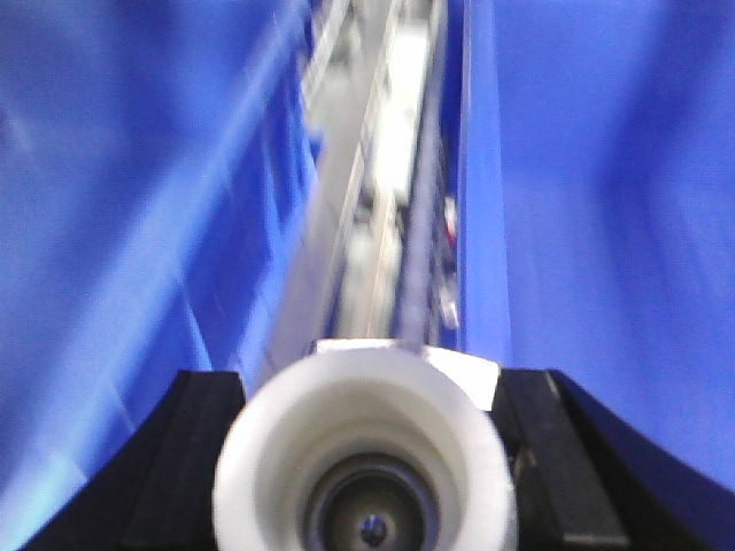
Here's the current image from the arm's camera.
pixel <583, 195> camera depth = 51 centimeters.
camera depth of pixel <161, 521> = 7 centimeters.
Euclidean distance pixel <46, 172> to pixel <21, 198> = 3 centimeters.
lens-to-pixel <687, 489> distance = 7 centimeters.
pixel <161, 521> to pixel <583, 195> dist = 50 centimeters.
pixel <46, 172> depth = 51 centimeters.
